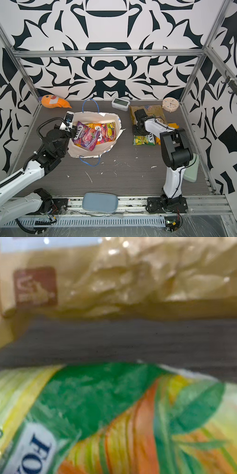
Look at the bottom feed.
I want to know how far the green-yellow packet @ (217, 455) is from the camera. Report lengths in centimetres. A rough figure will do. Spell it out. Nine centimetres
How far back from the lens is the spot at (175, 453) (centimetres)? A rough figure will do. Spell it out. Nine centimetres
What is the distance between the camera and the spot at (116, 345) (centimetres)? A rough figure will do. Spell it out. Twelve centimetres
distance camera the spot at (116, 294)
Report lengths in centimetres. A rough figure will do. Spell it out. Eight centimetres
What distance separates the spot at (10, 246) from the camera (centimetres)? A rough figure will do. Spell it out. Seven centimetres
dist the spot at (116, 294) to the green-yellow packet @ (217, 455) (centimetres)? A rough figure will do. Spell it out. Four centimetres
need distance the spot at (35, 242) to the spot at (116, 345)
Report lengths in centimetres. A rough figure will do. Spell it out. Six centimetres
